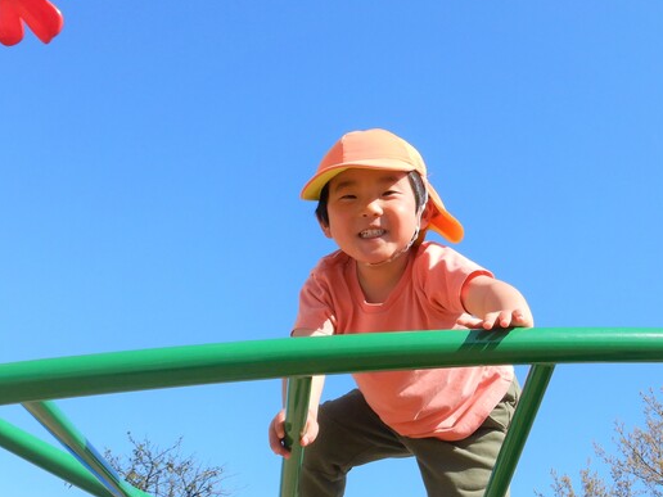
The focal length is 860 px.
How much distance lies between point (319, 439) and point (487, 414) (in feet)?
1.03

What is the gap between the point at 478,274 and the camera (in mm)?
1268

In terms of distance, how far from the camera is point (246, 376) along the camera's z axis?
2.73 ft

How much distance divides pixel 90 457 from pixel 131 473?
1183 centimetres

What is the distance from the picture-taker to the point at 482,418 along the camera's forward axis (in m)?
1.42

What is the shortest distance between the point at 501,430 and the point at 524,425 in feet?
1.69

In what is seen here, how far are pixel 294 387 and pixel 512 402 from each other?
62 centimetres

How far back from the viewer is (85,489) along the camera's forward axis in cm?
163

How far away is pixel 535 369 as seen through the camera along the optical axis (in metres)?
0.91

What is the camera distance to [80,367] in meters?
0.84

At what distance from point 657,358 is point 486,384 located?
565 millimetres

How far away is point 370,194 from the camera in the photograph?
52.5 inches

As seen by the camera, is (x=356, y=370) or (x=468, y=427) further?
(x=468, y=427)

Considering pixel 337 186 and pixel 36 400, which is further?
pixel 337 186

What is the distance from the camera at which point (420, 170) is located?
4.46 ft

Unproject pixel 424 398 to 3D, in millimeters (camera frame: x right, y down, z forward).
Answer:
(152, 243, 1384)

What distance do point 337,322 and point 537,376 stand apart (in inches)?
22.7

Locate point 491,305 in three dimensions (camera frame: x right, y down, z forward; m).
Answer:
(0.23, 0.08, 1.21)

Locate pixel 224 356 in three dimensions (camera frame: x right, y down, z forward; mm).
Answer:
(-101, 103, 829)

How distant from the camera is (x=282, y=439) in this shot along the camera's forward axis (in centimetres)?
116

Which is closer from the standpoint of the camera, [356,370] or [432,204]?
[356,370]
